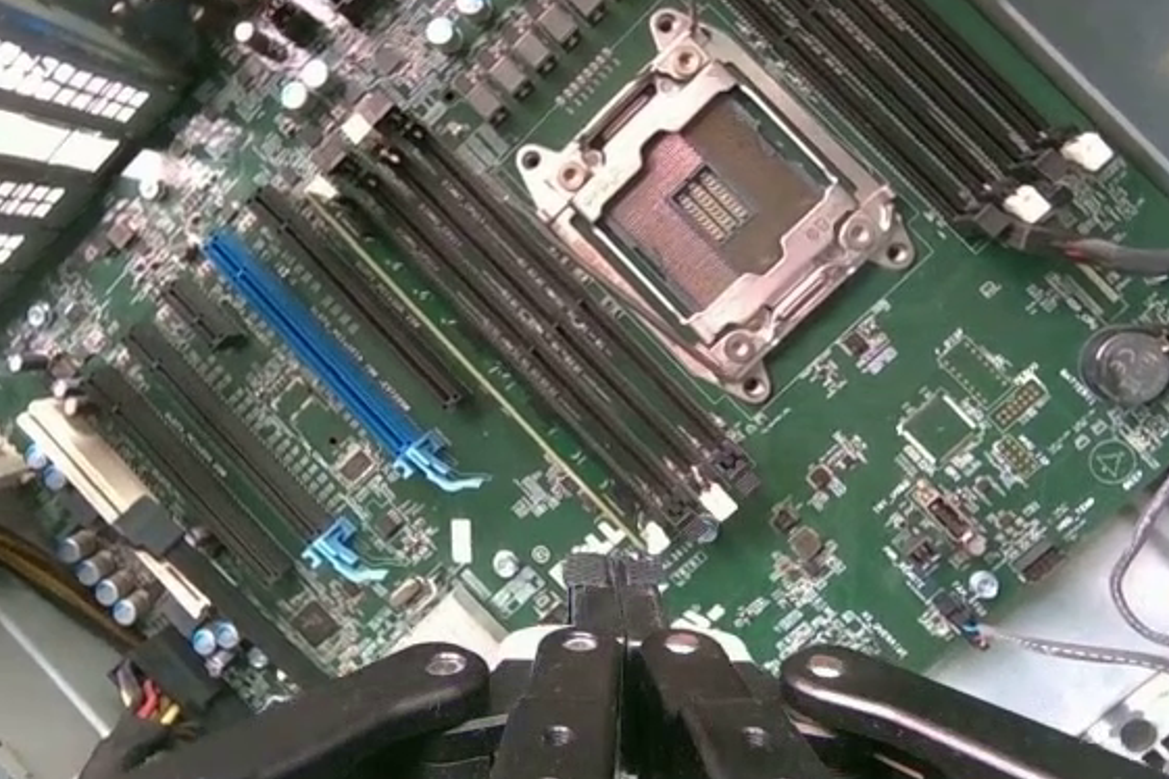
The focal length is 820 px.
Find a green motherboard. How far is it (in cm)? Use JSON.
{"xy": [934, 450], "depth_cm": 23.9}
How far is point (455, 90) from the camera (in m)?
0.25
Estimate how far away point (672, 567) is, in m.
0.25
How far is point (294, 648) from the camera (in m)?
0.26
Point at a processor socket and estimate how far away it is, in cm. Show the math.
Location: (709, 200)
Edges: (610, 102), (817, 305)
Apparent size = √((817 - 610)² + (305 - 102)²) = 290 px
Physical size ≈ 8.4 cm
Depth = focal length × physical size / apparent size = 820 × 8.4 / 290 = 23.8 cm
